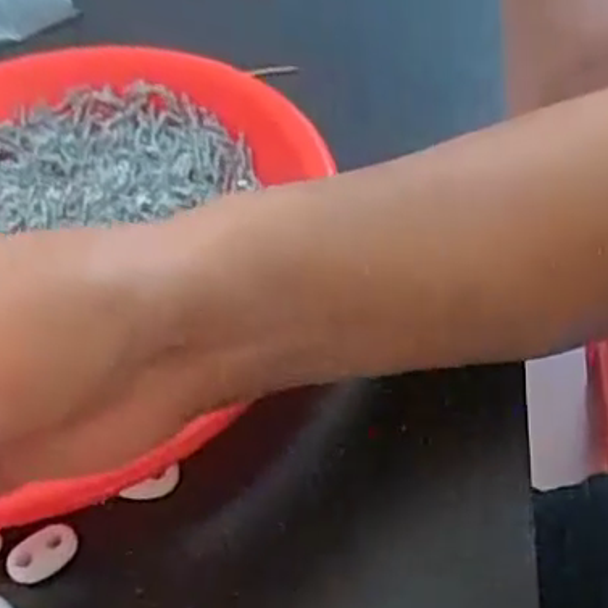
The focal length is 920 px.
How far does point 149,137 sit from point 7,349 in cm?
21.8

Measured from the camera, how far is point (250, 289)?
0.817 feet

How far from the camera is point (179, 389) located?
24.7 centimetres

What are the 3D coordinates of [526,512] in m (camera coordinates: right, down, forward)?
(0.114, 0.107, 0.453)

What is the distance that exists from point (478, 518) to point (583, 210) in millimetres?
206

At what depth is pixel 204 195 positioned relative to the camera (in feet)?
1.32

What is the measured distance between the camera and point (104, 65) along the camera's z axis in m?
0.45

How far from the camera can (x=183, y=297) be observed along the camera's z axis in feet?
0.78

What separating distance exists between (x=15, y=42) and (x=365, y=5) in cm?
19.2

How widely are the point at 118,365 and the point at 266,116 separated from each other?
20.2 centimetres

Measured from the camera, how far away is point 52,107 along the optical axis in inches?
17.67

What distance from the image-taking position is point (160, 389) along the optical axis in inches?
9.60

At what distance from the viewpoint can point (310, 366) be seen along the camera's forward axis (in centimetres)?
27.1

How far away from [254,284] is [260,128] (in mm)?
175

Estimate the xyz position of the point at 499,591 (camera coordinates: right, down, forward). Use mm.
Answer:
(97, 143, 440)

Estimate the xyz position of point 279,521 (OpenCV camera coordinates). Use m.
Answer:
(-0.010, 0.102, 0.433)

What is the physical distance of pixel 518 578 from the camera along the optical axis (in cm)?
44.4
